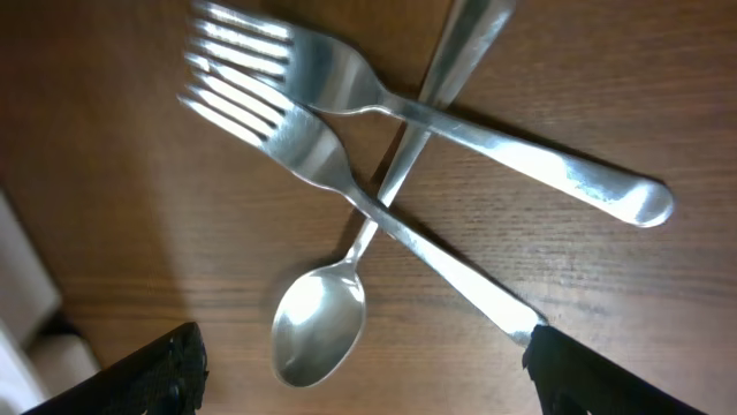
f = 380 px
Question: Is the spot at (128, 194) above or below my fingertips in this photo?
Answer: The spot at (128, 194) appears above the fingertips in the photo.

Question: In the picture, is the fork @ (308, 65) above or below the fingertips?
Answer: The fork @ (308, 65) appears above the fingertips in the picture.

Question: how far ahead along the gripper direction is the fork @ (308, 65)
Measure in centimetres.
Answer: Roughly 7.9cm ahead of the tips.

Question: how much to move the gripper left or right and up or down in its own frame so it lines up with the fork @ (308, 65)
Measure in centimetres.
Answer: Move 2.2cm left and 6.1cm up.

